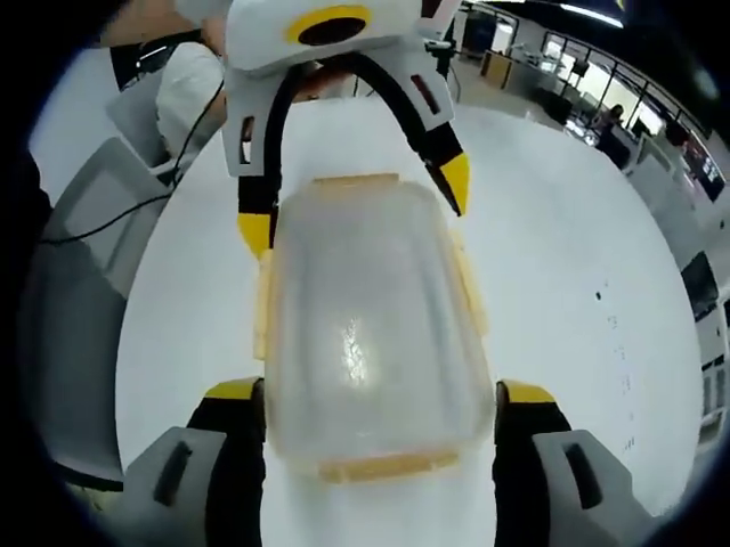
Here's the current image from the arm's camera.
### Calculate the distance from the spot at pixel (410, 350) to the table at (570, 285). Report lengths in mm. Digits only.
214

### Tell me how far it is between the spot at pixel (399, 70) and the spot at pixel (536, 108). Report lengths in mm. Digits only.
4556

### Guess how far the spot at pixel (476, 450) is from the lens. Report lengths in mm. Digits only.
136

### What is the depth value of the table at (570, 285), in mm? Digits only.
209

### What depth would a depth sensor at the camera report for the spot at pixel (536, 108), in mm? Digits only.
2588

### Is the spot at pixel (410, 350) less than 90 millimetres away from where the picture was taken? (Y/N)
N

